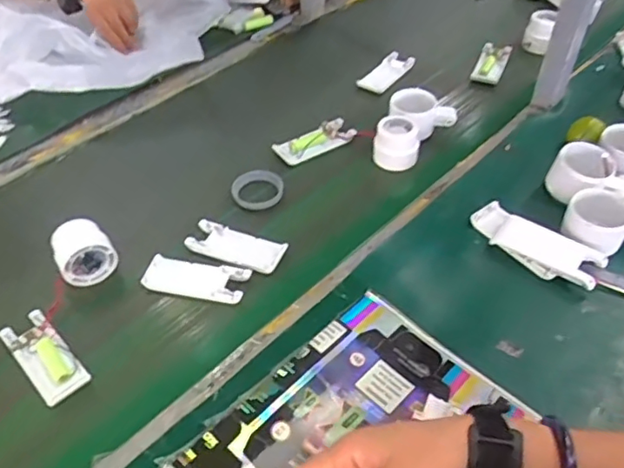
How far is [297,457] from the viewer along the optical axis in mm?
451

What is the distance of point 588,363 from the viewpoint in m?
0.495

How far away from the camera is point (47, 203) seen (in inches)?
28.27

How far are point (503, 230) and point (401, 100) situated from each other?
23.3cm

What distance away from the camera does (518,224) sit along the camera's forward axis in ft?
1.914

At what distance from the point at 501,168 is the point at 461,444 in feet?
1.275

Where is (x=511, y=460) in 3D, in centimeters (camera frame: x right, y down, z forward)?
(13.3, 15.1, 37.7)

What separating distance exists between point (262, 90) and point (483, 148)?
0.337 m

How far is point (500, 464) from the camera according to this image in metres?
0.378

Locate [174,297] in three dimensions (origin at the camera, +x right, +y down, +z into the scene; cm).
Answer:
(-13.9, 6.4, 57.2)

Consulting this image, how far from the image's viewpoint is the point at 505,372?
0.493 m

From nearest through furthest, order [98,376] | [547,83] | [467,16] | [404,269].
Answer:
[98,376] → [404,269] → [547,83] → [467,16]

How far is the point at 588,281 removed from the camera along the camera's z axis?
53.7 cm

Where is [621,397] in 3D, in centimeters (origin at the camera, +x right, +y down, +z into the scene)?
(25.7, 13.5, 47.0)

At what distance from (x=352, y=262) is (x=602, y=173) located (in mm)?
284

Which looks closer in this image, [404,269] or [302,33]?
[404,269]

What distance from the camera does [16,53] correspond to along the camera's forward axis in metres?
0.788

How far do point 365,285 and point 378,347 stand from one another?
0.220ft

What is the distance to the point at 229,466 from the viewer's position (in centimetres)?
44.1

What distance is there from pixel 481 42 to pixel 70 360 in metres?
0.881

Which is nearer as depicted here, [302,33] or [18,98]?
[18,98]

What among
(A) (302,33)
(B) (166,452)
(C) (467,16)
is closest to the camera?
(B) (166,452)

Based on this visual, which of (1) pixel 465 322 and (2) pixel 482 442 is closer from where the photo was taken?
(2) pixel 482 442
